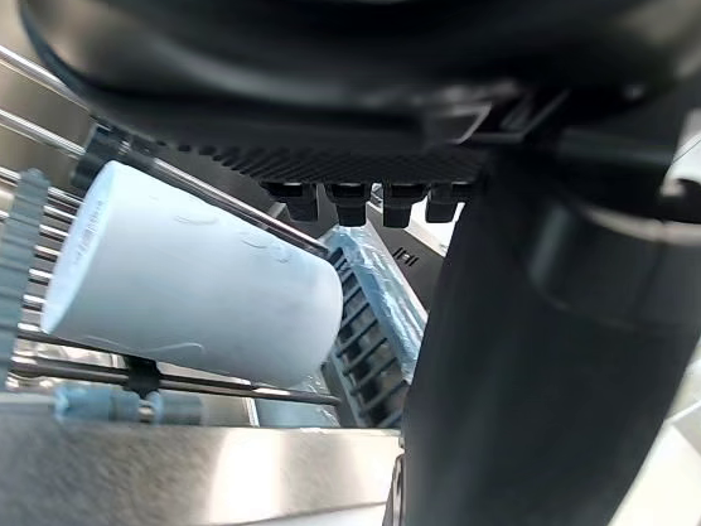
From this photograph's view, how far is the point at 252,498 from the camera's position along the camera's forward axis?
101 mm

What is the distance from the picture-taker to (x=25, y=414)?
87 millimetres

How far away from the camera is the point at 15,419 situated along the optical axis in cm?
8.5

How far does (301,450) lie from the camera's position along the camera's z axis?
123 mm

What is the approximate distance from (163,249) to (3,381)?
2.39 inches

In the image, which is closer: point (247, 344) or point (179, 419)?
point (179, 419)

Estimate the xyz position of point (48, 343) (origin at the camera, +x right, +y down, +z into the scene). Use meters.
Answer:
(-0.113, 0.031, 0.144)

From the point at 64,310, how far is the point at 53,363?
0.067 ft

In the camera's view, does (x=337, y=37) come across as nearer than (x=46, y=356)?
Yes

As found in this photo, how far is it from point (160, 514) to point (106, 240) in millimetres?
86

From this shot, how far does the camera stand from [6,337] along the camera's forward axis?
0.124 meters

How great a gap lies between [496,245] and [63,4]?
58 millimetres

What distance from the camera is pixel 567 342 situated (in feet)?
0.141

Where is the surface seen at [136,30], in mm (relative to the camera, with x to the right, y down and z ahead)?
(-24, -26, 44)

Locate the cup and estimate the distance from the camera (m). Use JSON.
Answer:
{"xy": [185, 278], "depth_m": 0.143}

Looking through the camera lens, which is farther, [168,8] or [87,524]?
[87,524]

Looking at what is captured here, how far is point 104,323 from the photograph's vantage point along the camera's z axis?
13.2cm

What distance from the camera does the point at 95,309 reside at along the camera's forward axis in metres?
0.129
